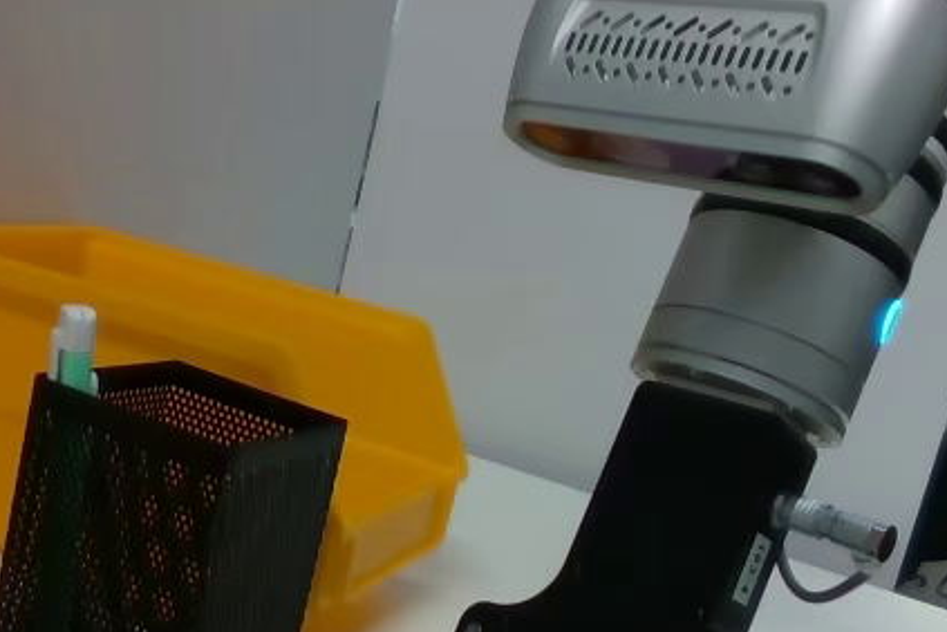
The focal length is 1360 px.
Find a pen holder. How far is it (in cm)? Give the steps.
Pixel: (162, 577)
Edges: (4, 546), (304, 608)
Size in the image = sqrt((304 - 4)^2 + (608 - 546)^2) = 306 px
Physical size ≈ 9.7 cm
Depth = focal length * physical size / size in the image = 1360 * 9.7 / 306 = 43.1 cm
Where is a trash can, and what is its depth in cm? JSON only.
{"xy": [193, 350], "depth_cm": 49.7}
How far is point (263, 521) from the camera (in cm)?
40.6
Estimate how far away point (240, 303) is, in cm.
63.0
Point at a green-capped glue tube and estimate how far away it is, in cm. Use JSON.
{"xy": [72, 346], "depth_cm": 41.4}
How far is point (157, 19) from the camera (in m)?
0.671
